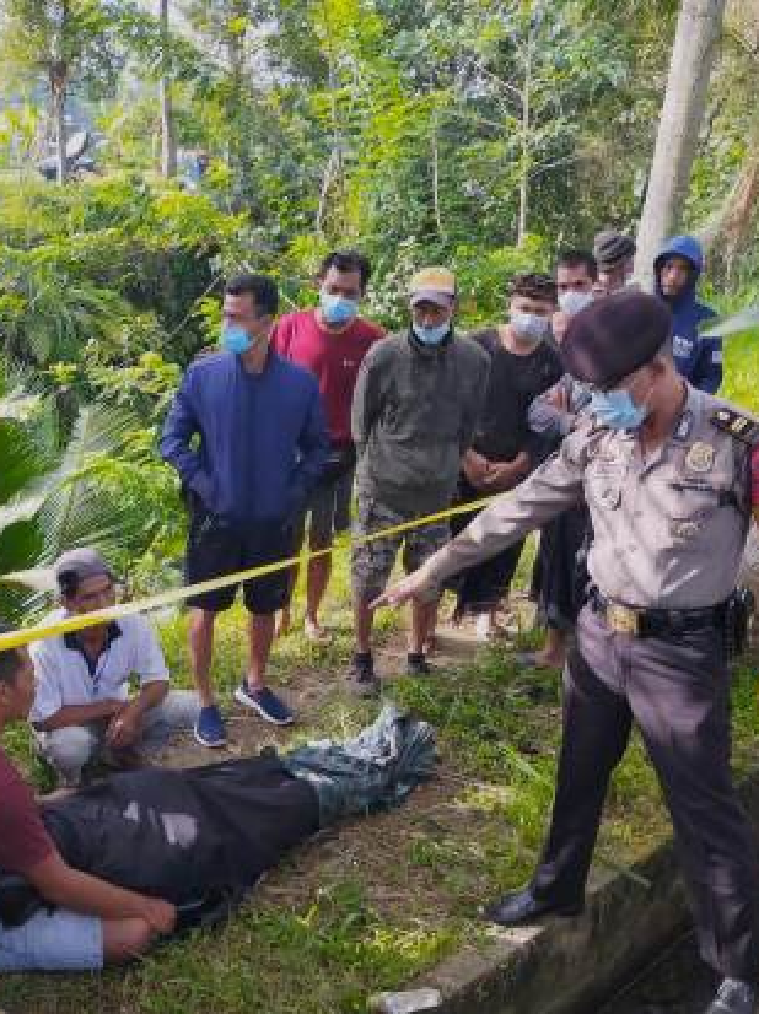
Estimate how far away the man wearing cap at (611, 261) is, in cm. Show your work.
Endpoints: (614, 230), (614, 291)
True size ≈ 29.5 cm
Size in the image = 291 − 230 = 61 px
Focal length ≈ 1090 px
Depth = focal length × true size / size in the image = 1090 × 29.5 / 61 = 527.1 cm
